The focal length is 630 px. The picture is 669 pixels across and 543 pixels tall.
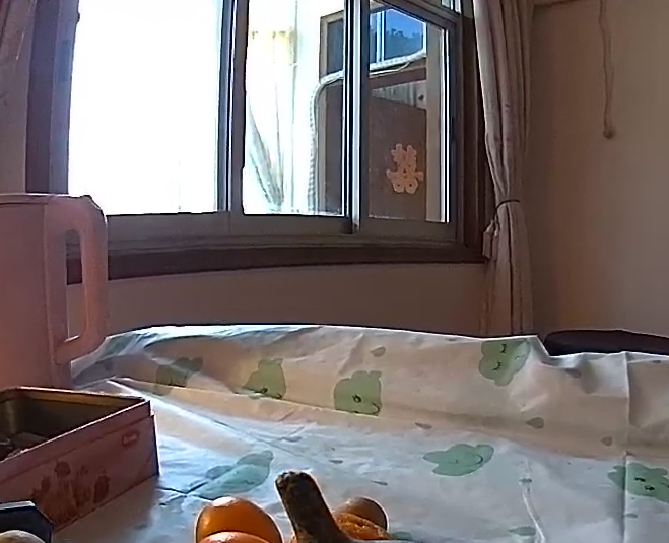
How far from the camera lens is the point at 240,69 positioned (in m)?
1.740

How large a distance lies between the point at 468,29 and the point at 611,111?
69.0cm

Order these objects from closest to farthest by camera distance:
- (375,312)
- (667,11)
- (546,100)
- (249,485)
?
1. (249,485)
2. (375,312)
3. (667,11)
4. (546,100)

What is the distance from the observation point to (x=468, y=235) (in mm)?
2511

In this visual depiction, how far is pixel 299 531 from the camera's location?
101 millimetres

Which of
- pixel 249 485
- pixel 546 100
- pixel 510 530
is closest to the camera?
pixel 510 530

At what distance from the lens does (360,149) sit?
82.85 inches

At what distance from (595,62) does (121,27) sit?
76.97 inches

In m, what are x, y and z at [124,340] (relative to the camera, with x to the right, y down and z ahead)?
(-0.230, 0.068, 0.654)

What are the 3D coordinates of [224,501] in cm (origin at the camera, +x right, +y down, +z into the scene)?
(-5.0, 10.0, 26.0)

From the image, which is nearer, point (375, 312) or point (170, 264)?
point (170, 264)

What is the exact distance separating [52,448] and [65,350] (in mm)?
320

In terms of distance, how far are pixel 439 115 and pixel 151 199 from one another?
1347 mm

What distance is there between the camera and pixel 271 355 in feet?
1.853

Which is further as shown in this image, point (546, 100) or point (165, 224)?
point (546, 100)

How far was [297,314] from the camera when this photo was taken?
183.2cm

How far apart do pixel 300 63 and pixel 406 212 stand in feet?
2.387

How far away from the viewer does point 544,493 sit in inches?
12.59

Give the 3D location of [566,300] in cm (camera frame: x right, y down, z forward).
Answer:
(100.6, 9.9, 259.0)

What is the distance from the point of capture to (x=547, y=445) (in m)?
0.414

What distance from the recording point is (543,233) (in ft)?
8.670

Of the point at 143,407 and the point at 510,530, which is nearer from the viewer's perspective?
the point at 510,530

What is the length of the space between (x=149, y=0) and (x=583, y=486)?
1660mm
